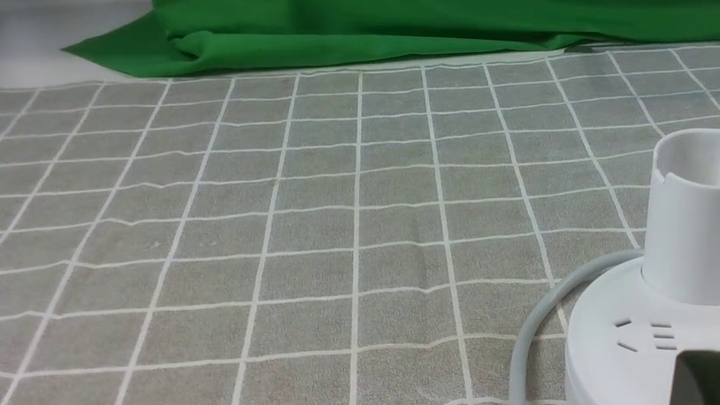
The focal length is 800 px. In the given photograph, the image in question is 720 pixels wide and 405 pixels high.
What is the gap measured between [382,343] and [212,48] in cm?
35.9

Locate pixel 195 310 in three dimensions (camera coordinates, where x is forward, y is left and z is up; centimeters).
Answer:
(38.8, 7.8, -5.1)

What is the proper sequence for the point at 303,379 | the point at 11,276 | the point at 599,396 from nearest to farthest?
the point at 599,396
the point at 303,379
the point at 11,276

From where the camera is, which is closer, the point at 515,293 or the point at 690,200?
the point at 690,200

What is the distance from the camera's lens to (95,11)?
2.551 ft

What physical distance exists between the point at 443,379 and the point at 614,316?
0.075m

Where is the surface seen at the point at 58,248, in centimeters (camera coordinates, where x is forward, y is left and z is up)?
(44.4, 15.9, -2.4)

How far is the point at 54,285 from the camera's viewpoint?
0.416m

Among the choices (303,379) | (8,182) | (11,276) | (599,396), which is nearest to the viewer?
(599,396)

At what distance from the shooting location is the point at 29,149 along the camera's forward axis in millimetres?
549

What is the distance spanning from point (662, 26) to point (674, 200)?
0.373 meters

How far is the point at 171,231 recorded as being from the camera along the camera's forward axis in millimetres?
451

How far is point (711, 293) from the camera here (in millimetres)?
303

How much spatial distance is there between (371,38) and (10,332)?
36.8 cm

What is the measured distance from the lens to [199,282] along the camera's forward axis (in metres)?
0.407

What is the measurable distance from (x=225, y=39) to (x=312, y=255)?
28.5cm

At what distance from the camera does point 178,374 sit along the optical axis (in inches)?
13.87

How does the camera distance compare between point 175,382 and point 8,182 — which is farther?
point 8,182

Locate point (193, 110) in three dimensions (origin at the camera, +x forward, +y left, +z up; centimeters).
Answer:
(58.2, 11.7, 6.5)

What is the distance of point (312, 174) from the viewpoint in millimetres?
492

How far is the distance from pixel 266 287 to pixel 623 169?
22.0 cm

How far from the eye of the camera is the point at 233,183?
490 millimetres
